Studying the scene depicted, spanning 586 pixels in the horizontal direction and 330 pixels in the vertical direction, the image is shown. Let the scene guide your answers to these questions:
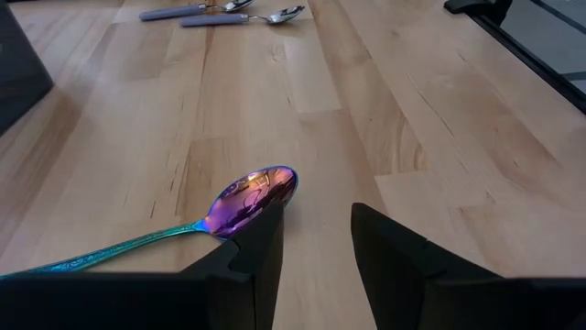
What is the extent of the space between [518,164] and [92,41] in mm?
476

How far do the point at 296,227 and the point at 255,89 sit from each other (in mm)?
156

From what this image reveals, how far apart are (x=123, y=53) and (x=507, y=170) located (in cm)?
40.6

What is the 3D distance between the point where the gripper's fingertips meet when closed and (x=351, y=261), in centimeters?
7.8

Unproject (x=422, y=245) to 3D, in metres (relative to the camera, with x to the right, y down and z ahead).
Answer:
(0.031, 0.019, 0.072)

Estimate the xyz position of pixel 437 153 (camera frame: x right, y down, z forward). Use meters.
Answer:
(0.109, -0.011, 0.227)

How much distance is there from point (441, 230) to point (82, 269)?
220mm

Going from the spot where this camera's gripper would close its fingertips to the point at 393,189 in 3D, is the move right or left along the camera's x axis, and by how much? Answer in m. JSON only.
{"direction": "right", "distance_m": 0.059}

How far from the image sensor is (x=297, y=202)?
20.3 cm

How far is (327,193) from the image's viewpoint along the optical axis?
20.7cm

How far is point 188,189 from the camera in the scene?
0.213 metres

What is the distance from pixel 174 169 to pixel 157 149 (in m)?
0.029

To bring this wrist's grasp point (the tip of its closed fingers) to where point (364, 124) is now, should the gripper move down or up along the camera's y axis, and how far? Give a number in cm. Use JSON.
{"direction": "up", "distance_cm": 5.6}

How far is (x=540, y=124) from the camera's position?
0.800 feet

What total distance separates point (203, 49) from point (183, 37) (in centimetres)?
4.4

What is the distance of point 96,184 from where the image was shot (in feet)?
0.715

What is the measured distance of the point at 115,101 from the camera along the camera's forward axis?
0.287 metres

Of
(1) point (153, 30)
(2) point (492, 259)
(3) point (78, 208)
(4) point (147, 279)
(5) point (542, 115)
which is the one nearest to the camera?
(4) point (147, 279)

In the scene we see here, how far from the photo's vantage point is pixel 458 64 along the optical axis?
0.305 meters

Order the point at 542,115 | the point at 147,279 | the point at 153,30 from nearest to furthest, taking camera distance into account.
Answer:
the point at 147,279, the point at 542,115, the point at 153,30

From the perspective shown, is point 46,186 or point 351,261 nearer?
point 351,261

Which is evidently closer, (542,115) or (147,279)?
(147,279)

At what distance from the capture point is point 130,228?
19.2 cm

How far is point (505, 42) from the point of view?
329 millimetres

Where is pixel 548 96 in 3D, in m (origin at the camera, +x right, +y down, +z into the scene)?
(0.230, -0.065, 0.267)

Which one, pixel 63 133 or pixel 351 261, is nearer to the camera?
pixel 351 261

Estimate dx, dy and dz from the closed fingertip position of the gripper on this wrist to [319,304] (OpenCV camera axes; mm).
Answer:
(3, 55, 50)
